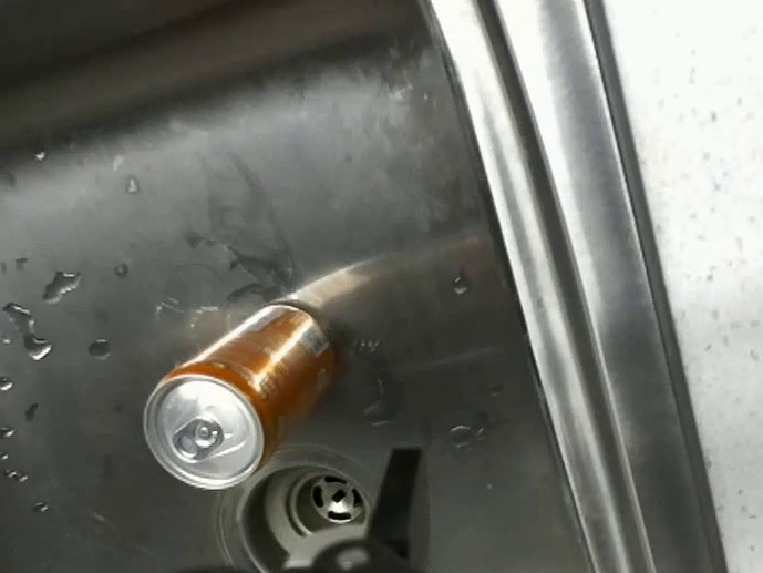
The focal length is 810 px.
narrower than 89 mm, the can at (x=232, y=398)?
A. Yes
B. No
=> A.
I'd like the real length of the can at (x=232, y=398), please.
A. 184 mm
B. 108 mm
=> B.
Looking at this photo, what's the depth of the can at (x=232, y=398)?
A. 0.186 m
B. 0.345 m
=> B.
